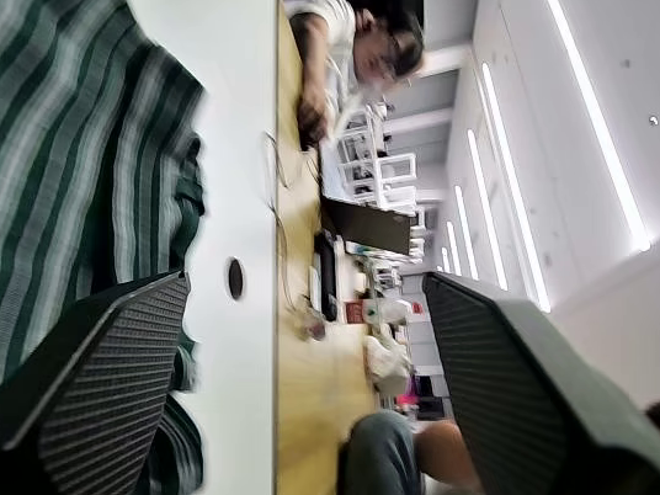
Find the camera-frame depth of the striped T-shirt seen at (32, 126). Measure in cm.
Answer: 18.7
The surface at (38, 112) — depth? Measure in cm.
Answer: 19.2
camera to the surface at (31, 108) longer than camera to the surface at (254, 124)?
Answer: No.
